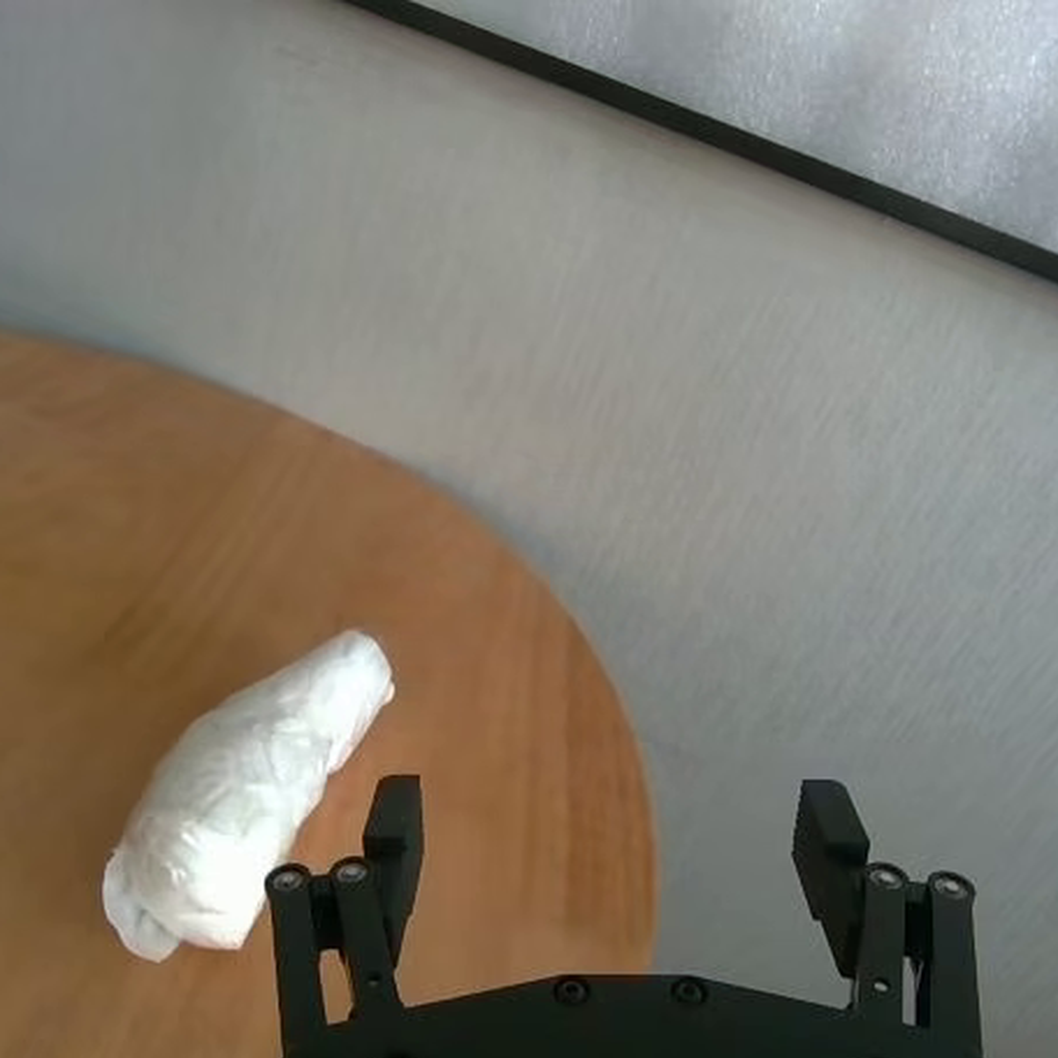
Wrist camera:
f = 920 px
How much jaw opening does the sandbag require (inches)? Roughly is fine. 2 inches
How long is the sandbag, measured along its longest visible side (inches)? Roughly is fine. 5 inches
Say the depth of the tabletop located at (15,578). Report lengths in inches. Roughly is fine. 15 inches
